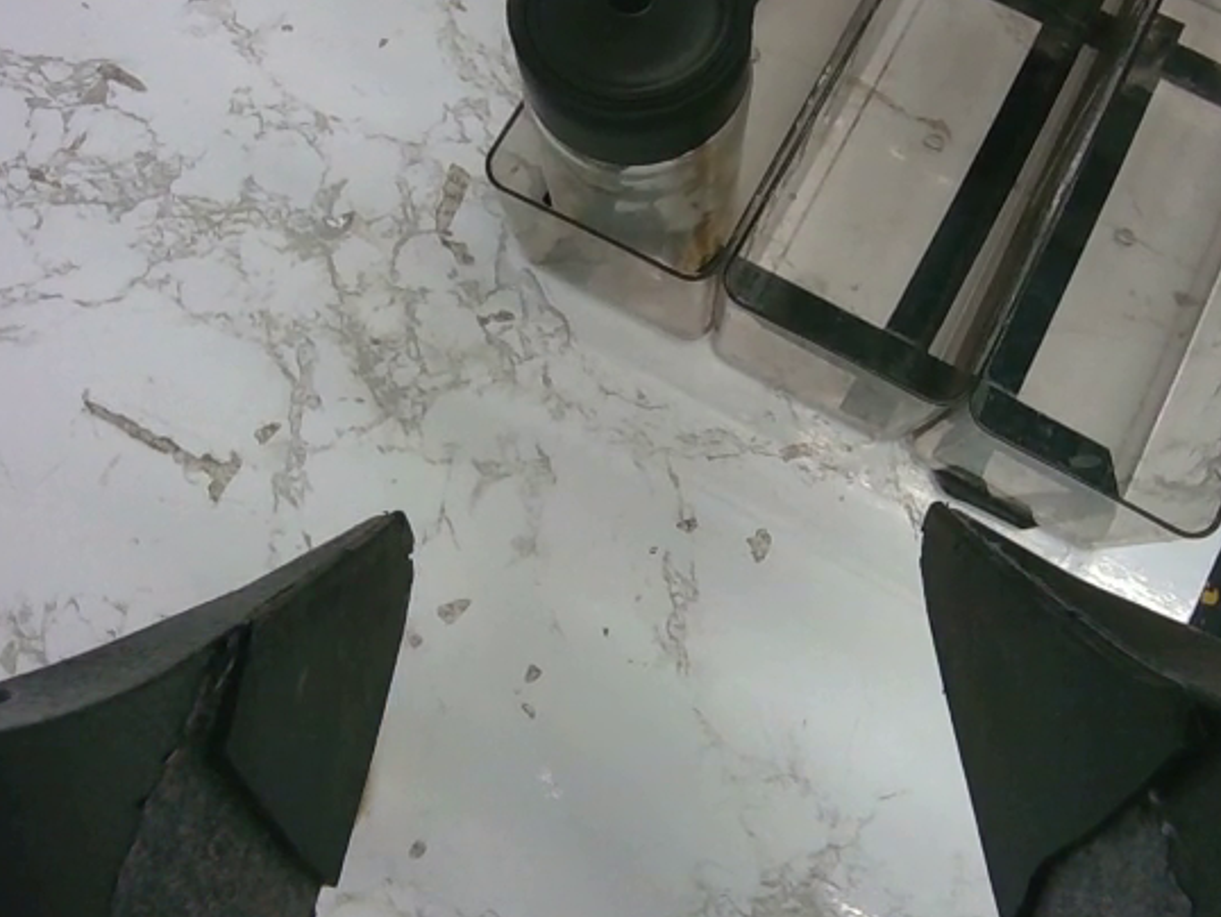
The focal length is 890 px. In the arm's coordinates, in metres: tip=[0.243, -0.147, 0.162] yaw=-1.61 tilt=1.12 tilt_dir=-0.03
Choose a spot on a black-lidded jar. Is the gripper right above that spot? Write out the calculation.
Black-lidded jar: at (632, 5)
Spot straight below the gripper: (680, 590)
Error right in the picture ~ -0.009 m
Error up in the picture ~ 0.129 m
Picture right, in the arm's axes = (cos(yaw), sin(yaw)) = (cos(-1.61), sin(-1.61)) = (-0.039, -0.999)
Picture up, in the arm's axes = (-sin(yaw), cos(yaw)) = (0.999, -0.039)
Move = error right * picture right + error up * picture up = -0.009 * (-0.039, -0.999) + 0.129 * (0.999, -0.039) = (0.129, 0.004) m
Goal = tip + move = (0.243, -0.147) + (0.129, 0.004) = (0.372, -0.143) m
Distance to move = sqrt(0.129**2 + 0.004**2) = 0.129 m
Lined up (within 0.02 m)? 0.129 >= 0.02, so no
